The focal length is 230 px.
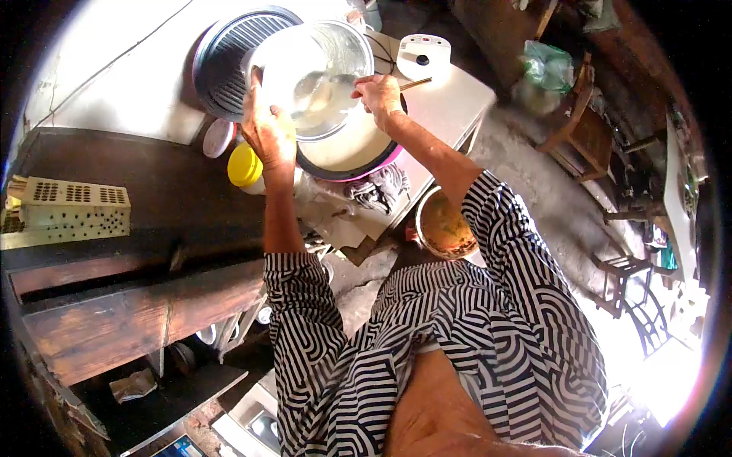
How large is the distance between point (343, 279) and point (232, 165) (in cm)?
99.0

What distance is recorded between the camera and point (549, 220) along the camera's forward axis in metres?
0.979

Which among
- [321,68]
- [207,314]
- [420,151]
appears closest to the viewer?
[420,151]

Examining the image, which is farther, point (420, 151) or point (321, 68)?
point (321, 68)

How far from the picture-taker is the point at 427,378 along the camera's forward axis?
0.563ft

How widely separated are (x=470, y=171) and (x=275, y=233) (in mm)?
262

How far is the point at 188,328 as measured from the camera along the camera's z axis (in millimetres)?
433

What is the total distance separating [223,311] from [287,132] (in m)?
0.523

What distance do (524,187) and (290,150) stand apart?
4.006 feet

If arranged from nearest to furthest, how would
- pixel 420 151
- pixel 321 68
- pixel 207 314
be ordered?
pixel 420 151
pixel 321 68
pixel 207 314

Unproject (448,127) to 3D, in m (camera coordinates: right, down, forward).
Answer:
(0.249, -0.295, 0.553)

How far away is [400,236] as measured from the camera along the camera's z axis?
1202 millimetres

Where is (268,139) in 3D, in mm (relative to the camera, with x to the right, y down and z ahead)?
(-109, -119, 256)

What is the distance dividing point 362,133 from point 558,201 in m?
1.198

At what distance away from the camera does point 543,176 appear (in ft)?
3.157

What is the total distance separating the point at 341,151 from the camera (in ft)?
1.999

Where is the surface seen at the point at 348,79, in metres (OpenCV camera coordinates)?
(-0.016, -0.292, 0.365)

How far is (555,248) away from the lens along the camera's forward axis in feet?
3.252

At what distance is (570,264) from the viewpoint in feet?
3.119

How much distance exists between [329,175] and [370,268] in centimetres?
81.1

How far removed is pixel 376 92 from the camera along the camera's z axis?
28.8 centimetres
